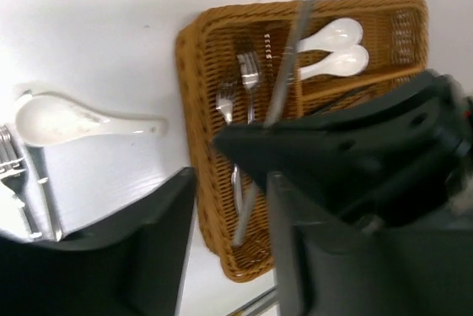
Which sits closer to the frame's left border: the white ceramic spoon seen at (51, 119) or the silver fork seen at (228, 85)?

The white ceramic spoon

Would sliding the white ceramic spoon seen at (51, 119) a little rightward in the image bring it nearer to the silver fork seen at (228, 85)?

Yes

